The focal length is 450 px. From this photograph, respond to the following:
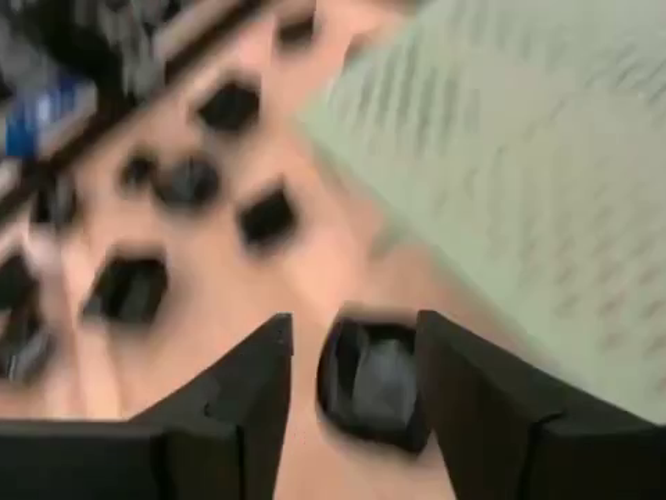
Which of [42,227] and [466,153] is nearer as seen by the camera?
[466,153]

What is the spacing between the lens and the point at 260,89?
0.572 metres

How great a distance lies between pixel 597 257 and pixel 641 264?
12 millimetres

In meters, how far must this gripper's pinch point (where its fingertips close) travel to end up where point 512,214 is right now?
0.094

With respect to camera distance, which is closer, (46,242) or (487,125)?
(487,125)

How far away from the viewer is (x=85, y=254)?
54.4 cm

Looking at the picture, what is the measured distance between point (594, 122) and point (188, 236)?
0.402 m

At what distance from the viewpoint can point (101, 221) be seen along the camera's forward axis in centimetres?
56.6

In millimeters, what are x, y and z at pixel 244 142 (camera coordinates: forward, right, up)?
(528, -105, 127)

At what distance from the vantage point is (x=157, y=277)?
44.9cm

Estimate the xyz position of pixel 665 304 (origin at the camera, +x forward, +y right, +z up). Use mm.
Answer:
(136, 97, -16)

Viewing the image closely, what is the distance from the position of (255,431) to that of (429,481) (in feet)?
0.816

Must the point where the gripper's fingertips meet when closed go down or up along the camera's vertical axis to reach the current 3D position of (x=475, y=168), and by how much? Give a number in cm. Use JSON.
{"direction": "up", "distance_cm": 5.3}

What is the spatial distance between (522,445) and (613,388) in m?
0.087

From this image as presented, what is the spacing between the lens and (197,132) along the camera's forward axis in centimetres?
58.1

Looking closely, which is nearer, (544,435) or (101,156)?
(544,435)

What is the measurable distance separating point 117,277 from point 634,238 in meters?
0.442

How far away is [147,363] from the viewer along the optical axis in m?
0.413

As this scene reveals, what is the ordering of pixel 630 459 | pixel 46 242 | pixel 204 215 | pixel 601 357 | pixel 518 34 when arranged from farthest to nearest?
pixel 46 242
pixel 204 215
pixel 518 34
pixel 601 357
pixel 630 459

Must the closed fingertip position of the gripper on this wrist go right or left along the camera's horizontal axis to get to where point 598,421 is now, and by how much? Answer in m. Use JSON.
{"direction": "right", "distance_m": 0.031}

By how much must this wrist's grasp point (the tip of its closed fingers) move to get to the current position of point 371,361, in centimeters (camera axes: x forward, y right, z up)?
(21.3, 2.3, -6.0)

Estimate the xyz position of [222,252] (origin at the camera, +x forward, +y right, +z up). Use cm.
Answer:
(44.8, -11.2, -0.2)

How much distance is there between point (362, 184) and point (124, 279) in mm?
341

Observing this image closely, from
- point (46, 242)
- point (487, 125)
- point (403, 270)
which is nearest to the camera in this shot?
point (487, 125)

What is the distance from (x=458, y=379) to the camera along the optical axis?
0.271 ft

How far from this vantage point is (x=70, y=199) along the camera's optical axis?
1.964 ft

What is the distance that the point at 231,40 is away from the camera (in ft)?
2.203
